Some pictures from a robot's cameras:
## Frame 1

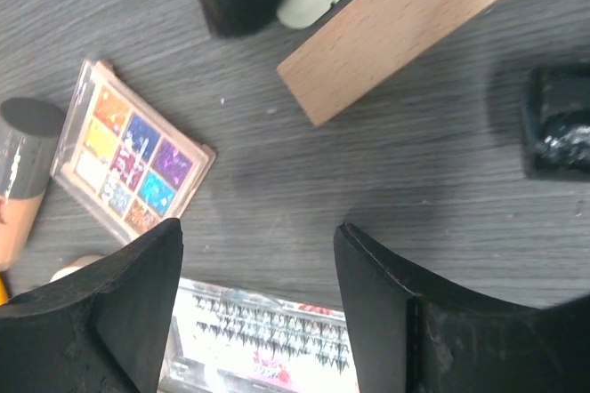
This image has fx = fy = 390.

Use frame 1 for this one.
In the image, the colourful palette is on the left.
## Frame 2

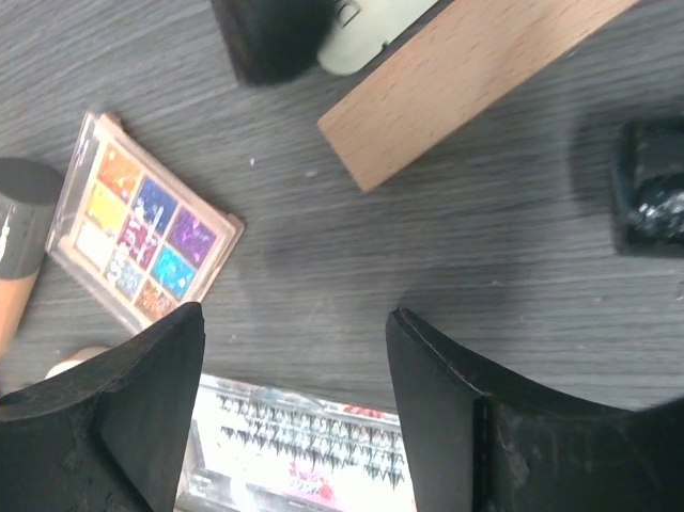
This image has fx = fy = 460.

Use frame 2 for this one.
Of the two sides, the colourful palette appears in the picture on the left.
